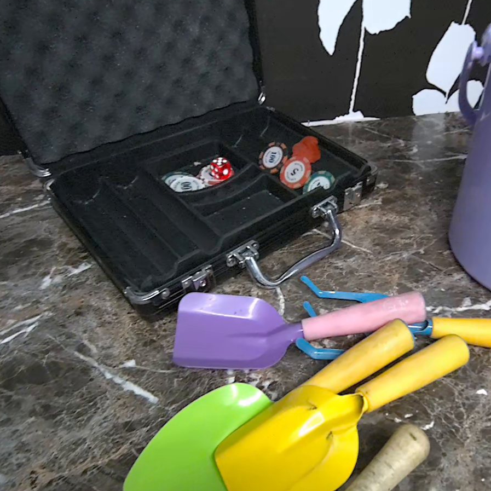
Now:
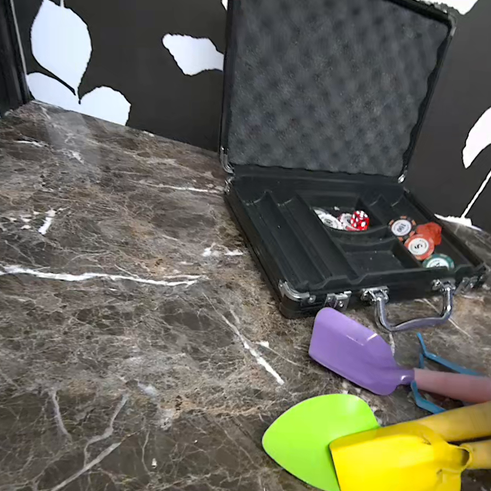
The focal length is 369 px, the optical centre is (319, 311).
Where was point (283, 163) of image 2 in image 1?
[109, 138]
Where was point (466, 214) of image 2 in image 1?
[353, 107]
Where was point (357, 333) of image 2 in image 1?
[233, 306]
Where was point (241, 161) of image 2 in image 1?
[54, 157]
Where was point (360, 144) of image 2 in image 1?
[194, 77]
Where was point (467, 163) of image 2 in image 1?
[331, 49]
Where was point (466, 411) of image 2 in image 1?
[358, 349]
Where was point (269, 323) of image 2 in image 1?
[132, 337]
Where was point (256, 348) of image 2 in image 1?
[121, 373]
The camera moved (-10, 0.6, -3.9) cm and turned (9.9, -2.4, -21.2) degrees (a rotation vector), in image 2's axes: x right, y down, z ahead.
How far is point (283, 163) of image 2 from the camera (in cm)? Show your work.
Same point in image 1: (109, 138)
Lens distortion: small, but non-square pixels can throw off triangulation
Estimated depth ≈ 48.3 cm
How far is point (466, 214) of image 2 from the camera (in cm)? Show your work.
Same point in image 1: (353, 107)
Lens distortion: small, but non-square pixels can throw off triangulation
Estimated depth ≈ 68.3 cm
